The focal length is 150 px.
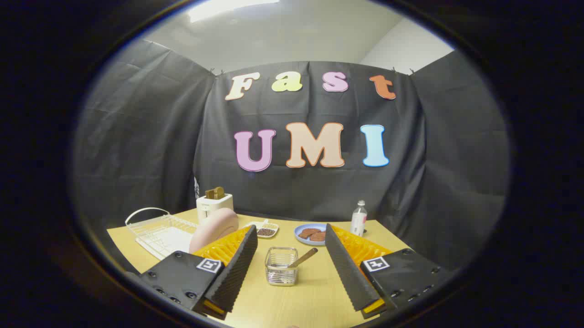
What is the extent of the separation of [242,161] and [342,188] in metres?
0.68

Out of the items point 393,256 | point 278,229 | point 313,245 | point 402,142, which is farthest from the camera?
point 402,142

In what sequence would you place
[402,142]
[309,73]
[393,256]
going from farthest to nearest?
[309,73]
[402,142]
[393,256]

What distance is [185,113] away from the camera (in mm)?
865

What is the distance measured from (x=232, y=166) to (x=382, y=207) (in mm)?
1024

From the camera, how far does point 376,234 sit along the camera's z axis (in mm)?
543

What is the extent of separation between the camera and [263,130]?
952 millimetres

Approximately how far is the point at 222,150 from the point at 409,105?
4.593ft

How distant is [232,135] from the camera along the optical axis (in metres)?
1.00

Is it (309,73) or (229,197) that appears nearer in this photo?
(229,197)

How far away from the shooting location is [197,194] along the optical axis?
0.99 metres

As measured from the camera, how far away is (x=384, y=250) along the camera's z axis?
0.08m

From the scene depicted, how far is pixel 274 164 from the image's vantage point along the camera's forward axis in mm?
925

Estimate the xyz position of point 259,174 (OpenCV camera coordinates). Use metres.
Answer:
(-0.229, 0.032, 0.941)

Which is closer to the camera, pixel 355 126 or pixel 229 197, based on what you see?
pixel 229 197

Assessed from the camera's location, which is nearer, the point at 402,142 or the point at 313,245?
the point at 313,245

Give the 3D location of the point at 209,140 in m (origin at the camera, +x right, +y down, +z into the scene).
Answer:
(-0.658, -0.261, 0.984)

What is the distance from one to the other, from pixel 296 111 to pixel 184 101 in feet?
3.07

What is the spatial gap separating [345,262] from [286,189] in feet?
2.73

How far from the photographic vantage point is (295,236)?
1.769 ft

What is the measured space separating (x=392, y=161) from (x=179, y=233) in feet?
3.81

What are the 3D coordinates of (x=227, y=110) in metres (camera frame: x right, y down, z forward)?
(-0.539, -0.548, 1.016)

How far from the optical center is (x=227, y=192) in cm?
97.4
